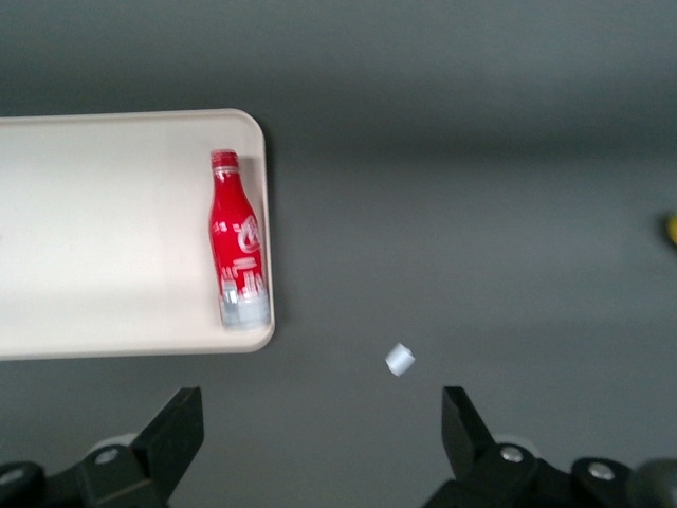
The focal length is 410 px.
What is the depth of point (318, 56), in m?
0.454
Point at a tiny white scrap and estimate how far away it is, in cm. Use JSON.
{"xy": [399, 359], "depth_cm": 48.8}
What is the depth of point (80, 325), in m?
0.474
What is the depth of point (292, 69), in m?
0.455
